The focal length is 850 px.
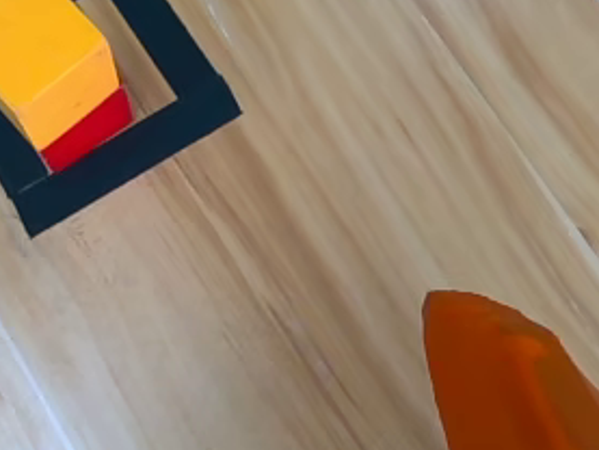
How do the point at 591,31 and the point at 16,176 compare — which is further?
the point at 591,31

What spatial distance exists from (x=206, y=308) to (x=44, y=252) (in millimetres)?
70

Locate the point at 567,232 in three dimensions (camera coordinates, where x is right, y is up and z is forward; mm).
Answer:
(105, -4, 362)

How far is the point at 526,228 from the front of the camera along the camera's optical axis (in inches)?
14.18

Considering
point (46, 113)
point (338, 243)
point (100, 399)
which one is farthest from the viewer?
point (338, 243)

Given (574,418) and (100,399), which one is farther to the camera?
(100,399)

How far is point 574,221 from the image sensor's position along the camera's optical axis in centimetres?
36.3

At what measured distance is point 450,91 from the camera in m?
0.370

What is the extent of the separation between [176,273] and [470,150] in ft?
0.428

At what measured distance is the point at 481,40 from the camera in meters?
0.377

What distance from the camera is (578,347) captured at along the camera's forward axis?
35.2cm

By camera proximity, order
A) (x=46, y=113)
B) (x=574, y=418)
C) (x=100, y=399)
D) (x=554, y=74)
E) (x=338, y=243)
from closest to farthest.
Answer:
(x=574, y=418)
(x=46, y=113)
(x=100, y=399)
(x=338, y=243)
(x=554, y=74)

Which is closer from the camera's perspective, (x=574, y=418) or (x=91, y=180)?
(x=574, y=418)

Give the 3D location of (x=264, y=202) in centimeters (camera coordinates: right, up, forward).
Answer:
(-1.5, 0.9, 35.1)

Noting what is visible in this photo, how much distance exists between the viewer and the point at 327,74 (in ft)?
1.202

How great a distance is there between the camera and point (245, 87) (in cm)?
36.1

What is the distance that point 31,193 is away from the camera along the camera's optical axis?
340 millimetres

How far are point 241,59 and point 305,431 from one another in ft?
0.512

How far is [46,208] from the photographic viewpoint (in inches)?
13.38

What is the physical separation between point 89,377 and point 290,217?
104 mm

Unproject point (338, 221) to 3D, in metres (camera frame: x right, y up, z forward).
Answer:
(0.015, 0.001, 0.352)

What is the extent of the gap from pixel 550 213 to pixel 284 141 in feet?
0.362

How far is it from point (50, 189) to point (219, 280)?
7.9 centimetres
